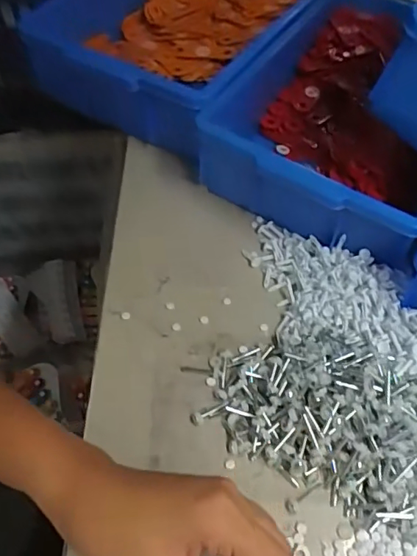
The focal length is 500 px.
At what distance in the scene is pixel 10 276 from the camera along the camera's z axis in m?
1.288

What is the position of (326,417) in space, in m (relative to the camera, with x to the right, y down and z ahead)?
(0.092, 0.108, 0.379)

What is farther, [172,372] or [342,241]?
[342,241]

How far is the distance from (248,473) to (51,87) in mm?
500

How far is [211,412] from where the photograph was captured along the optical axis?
0.415m

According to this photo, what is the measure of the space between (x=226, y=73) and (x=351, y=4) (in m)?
0.269

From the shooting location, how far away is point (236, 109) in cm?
54.7

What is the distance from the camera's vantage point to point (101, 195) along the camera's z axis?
44.74 inches

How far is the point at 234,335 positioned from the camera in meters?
0.459

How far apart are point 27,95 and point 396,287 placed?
0.873m

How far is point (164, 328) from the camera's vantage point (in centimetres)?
46.1

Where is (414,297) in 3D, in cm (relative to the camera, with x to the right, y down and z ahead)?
(18.3, 1.8, 43.3)

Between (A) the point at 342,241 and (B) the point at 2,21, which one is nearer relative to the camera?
(A) the point at 342,241

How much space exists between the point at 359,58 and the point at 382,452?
48.7 centimetres

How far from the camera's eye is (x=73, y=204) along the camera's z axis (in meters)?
1.164

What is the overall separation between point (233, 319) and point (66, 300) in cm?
82.8

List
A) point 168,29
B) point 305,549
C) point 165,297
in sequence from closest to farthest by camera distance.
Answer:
point 305,549 → point 165,297 → point 168,29

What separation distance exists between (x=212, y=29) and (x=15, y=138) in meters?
0.544

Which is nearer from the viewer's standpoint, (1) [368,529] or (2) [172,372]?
(1) [368,529]

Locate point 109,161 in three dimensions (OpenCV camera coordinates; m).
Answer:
(-0.201, -0.239, 1.050)

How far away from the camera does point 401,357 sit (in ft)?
1.361

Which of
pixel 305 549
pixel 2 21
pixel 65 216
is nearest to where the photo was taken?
pixel 305 549

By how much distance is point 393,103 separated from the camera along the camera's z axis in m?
0.423
